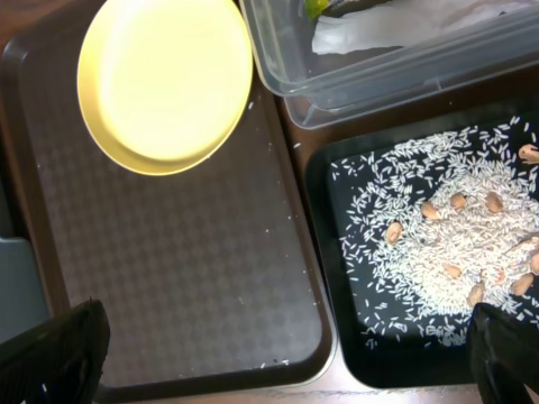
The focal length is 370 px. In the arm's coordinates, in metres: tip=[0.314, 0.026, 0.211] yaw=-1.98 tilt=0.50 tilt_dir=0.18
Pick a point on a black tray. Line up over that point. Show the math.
Black tray: at (402, 365)
Spot straight below the gripper: (359, 238)
Offset right in the picture: about 0.036 m
Offset up in the picture: about -0.101 m
Picture right, in the arm's axes = (cos(yaw), sin(yaw)) = (cos(-1.98), sin(-1.98)) = (-0.398, -0.917)
Picture up, in the arm's axes = (-sin(yaw), cos(yaw)) = (0.917, -0.398)
Move = offset right * picture right + offset up * picture up = 0.036 * (-0.398, -0.917) + (-0.101) * (0.917, -0.398) = (-0.107, 0.007) m
New position = tip + move = (0.314, 0.026) + (-0.107, 0.007) = (0.207, 0.033) m
Distance to move = sqrt((-0.107)^2 + 0.007^2) = 0.107 m
Lined up to begin with (within 0.02 m)? 0.107 >= 0.02, so no
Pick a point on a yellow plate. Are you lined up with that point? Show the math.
Yellow plate: at (165, 56)
Spot straight below the gripper: (359, 238)
Offset right in the picture: about -0.185 m
Offset up in the picture: about 0.167 m
Picture right, in the arm's axes = (cos(yaw), sin(yaw)) = (cos(-1.98), sin(-1.98)) = (-0.398, -0.917)
Picture up, in the arm's axes = (-sin(yaw), cos(yaw)) = (0.917, -0.398)
Move = offset right * picture right + offset up * picture up = -0.185 * (-0.398, -0.917) + 0.167 * (0.917, -0.398) = (0.227, 0.103) m
New position = tip + move = (0.314, 0.026) + (0.227, 0.103) = (0.541, 0.129) m
Distance to move = sqrt(0.227^2 + 0.103^2) = 0.249 m
Lined up (within 0.02 m)? 0.249 >= 0.02, so no
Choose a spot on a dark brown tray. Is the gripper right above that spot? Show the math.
Dark brown tray: at (185, 247)
Spot straight below the gripper: (359, 238)
Offset right in the picture: about -0.164 m
Offset up in the picture: about -0.016 m
Picture right, in the arm's axes = (cos(yaw), sin(yaw)) = (cos(-1.98), sin(-1.98)) = (-0.398, -0.917)
Picture up, in the arm's axes = (-sin(yaw), cos(yaw)) = (0.917, -0.398)
Move = offset right * picture right + offset up * picture up = -0.164 * (-0.398, -0.917) + (-0.016) * (0.917, -0.398) = (0.051, 0.157) m
New position = tip + move = (0.314, 0.026) + (0.051, 0.157) = (0.365, 0.183) m
Distance to move = sqrt(0.051^2 + 0.157^2) = 0.165 m
Lined up (within 0.02 m)? 0.165 >= 0.02, so no
